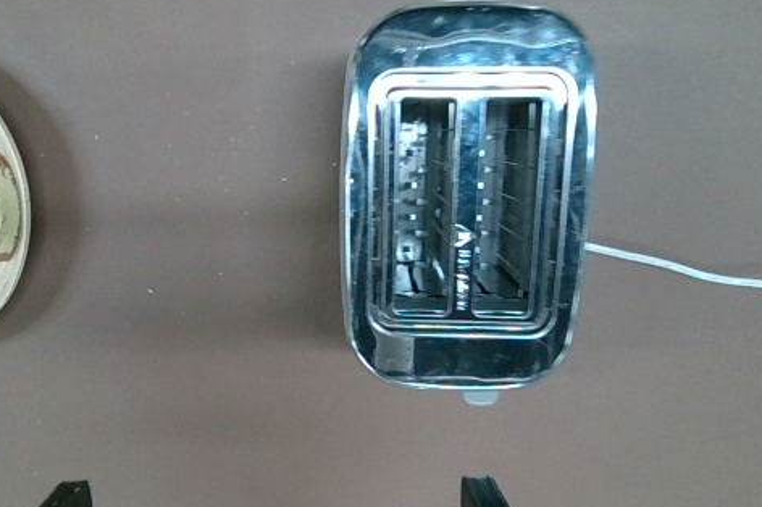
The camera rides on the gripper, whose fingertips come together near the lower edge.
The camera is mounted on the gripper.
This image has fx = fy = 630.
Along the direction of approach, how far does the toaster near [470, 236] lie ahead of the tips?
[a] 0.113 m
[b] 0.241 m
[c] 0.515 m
b
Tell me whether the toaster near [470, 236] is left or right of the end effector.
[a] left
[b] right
b
